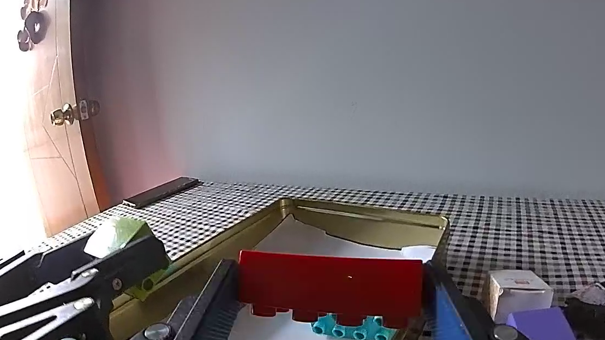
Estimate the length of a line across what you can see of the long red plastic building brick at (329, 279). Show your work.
Physical size: about 1.8 cm
Opposite edges: (328, 313), (331, 256)
Apparent size = sqrt((331 - 328)^2 + (313 - 256)^2) = 57 px
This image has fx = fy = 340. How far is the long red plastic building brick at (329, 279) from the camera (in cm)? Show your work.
Depth = focal length * physical size / apparent size = 340 * 1.8 / 57 = 10.7 cm
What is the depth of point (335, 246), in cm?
35.5
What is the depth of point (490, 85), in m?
0.427
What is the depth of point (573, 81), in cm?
36.9
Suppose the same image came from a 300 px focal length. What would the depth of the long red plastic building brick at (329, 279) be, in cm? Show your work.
Depth = focal length * physical size / apparent size = 300 * 1.8 / 57 = 9.5 cm
